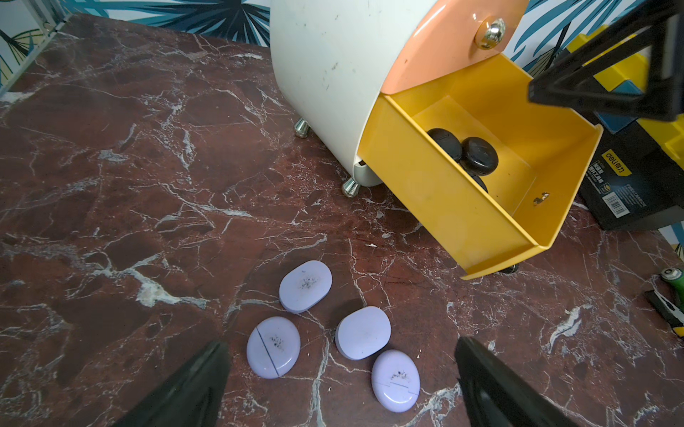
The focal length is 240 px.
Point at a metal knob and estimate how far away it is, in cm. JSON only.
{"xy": [490, 33], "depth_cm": 20.3}
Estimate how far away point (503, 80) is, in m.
0.304
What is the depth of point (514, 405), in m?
0.065
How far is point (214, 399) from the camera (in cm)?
8.5
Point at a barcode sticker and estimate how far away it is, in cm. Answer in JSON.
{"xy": [618, 209], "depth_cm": 42.7}
